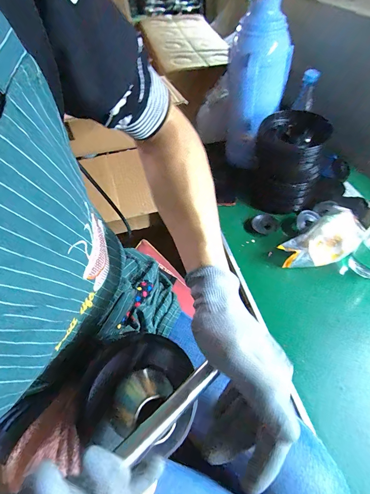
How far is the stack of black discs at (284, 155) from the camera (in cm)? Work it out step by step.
Edges: (302, 110), (270, 214)
Actual size ≈ 25.1 cm
Size in the image = √((302 - 270)² + (214 - 110)²) = 109 px
Focal length ≈ 270 px
Distance = focal length × actual size / size in the image = 270 × 25.1 / 109 = 62.2 cm
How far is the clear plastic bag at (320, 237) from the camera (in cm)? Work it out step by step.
Edges: (282, 267), (355, 216)
Actual size ≈ 18.5 cm
Size in the image = √((355 - 282)² + (267 - 216)²) = 89 px
Distance = focal length × actual size / size in the image = 270 × 18.5 / 89 = 56.1 cm
